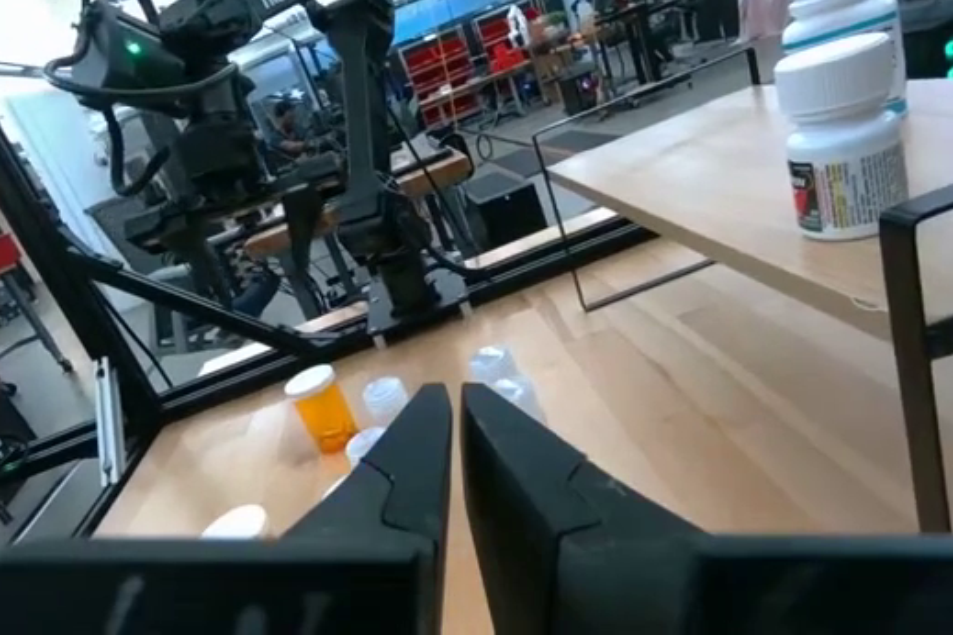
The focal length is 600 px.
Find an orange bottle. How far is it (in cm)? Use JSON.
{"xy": [313, 393], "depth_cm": 50.2}
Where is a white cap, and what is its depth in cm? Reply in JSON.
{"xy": [832, 76], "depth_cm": 19.6}
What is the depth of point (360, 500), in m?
0.063
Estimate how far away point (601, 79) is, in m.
4.479
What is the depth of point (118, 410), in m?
0.689
